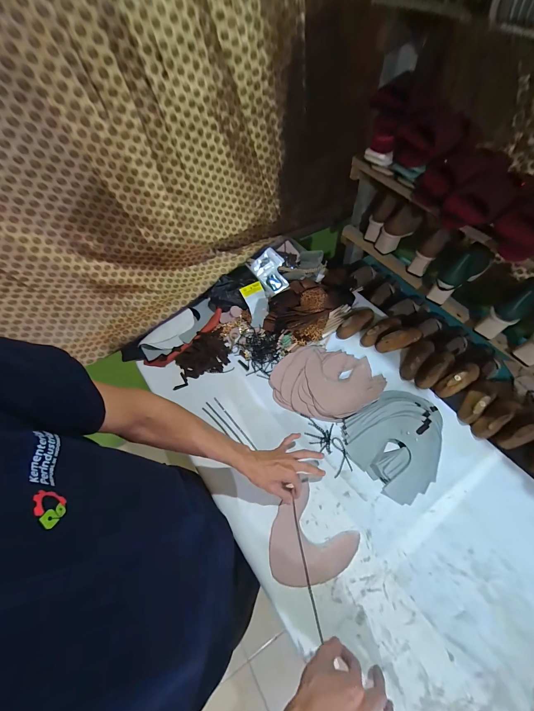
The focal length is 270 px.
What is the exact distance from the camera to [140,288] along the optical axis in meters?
0.83

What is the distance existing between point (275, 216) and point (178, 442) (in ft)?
2.57

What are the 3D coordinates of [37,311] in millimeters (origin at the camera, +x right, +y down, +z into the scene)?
(-605, -116, 703)

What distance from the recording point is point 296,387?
709 mm

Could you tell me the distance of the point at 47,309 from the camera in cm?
71.1

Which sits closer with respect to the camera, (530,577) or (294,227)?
(530,577)

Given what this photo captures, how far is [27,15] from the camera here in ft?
1.27

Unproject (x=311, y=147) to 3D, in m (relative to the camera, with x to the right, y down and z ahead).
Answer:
(0.126, -0.596, 0.765)

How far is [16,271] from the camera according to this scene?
606 millimetres

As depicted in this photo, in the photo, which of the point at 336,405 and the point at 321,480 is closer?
the point at 321,480

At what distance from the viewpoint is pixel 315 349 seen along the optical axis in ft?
2.51

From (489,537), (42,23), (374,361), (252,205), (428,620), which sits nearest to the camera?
(42,23)

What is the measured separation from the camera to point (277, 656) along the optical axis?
100.8 centimetres

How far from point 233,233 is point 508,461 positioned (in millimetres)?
932

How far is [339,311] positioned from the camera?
0.80 m

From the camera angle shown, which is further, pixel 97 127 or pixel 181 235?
pixel 181 235

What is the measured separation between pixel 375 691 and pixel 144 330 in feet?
2.84

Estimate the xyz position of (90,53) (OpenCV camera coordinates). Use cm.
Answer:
(-29.8, -51.3, 45.2)

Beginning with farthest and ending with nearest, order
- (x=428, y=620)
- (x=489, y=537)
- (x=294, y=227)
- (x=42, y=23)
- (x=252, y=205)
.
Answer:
1. (x=294, y=227)
2. (x=252, y=205)
3. (x=489, y=537)
4. (x=428, y=620)
5. (x=42, y=23)

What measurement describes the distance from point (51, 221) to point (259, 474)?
0.70 meters

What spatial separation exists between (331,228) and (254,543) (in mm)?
1112

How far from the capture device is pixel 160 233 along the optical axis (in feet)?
2.39

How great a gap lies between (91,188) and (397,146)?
2.144ft
